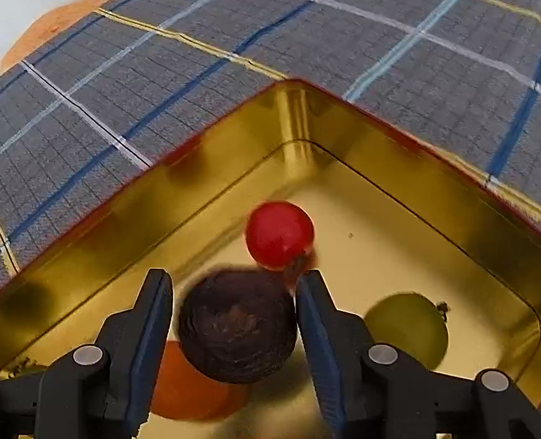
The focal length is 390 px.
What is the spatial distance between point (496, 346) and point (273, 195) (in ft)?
0.448

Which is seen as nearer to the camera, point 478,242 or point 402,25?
point 478,242

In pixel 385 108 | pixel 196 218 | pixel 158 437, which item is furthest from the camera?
pixel 385 108

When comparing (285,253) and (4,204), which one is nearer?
(285,253)

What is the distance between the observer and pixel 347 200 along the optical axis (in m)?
0.197

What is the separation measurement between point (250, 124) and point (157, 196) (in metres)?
0.056

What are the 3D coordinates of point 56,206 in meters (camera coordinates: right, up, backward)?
(-0.138, 0.006, -0.227)

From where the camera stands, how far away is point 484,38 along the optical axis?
0.253 meters

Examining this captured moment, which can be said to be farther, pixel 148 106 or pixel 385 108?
pixel 148 106

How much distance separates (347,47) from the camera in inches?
10.44

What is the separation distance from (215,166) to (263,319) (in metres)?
0.105

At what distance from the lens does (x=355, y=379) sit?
70 millimetres

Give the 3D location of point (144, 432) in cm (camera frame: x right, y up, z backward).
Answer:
(-5.3, -9.8, -15.1)

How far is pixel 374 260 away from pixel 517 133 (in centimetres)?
12.7

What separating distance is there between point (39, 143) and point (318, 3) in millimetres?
267

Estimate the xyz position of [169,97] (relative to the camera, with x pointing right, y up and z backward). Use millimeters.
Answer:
(-72, 88, -265)

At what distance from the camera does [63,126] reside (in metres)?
0.270

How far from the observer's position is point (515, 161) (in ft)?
0.634

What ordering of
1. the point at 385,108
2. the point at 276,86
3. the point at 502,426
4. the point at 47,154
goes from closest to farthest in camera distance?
the point at 502,426
the point at 276,86
the point at 385,108
the point at 47,154

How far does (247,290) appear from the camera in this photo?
0.342 ft

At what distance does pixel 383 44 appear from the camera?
0.261 meters

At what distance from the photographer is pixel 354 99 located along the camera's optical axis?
0.235 metres

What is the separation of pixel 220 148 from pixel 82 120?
0.510 ft
